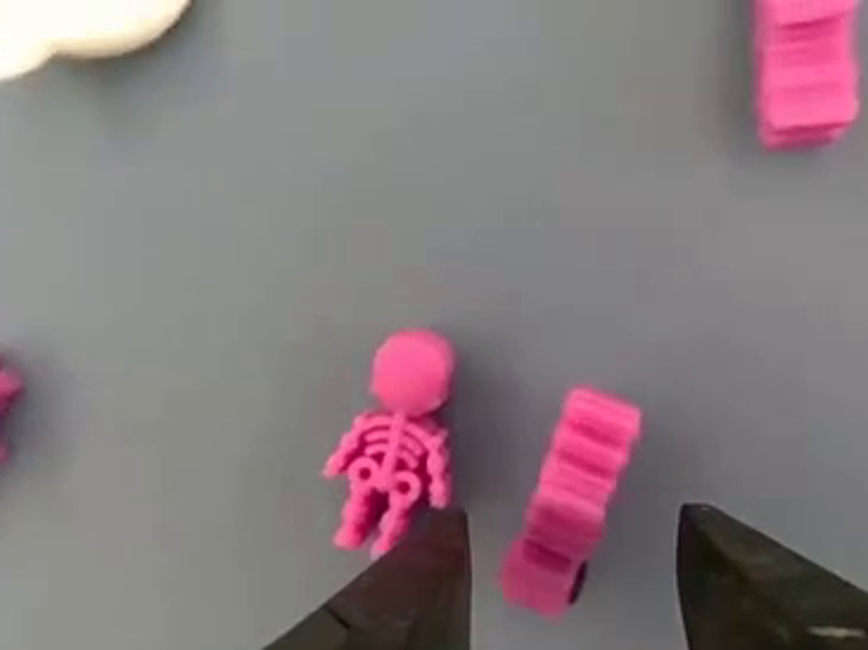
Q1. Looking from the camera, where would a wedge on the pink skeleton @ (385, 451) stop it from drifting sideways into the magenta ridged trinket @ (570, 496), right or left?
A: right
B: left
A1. A

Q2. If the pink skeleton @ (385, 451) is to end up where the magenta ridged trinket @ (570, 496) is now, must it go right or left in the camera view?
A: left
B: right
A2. B

